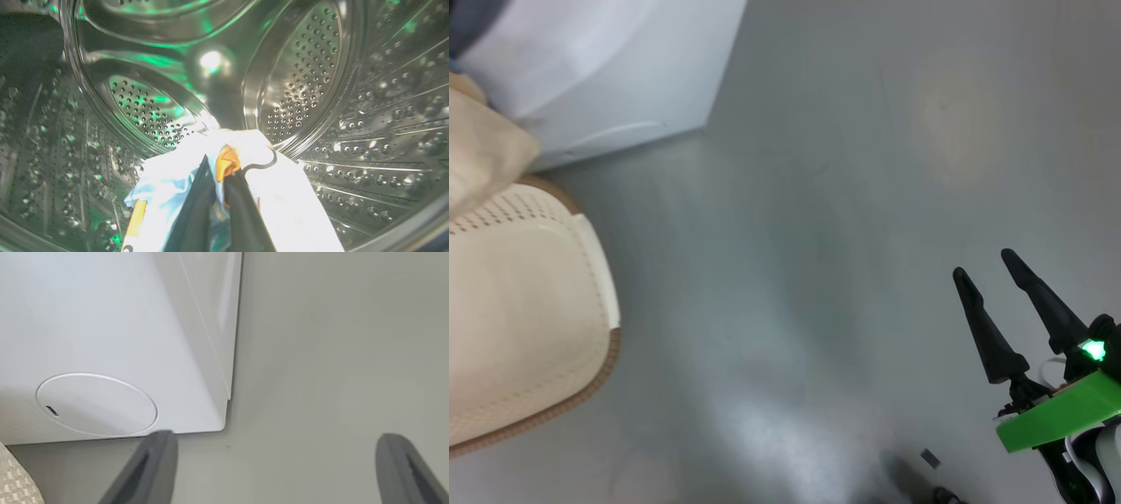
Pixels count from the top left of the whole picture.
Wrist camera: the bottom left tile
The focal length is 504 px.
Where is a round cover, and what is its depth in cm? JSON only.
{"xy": [96, 403], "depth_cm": 44.1}
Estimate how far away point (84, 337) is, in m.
0.37
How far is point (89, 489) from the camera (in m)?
0.49
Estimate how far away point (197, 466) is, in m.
0.48
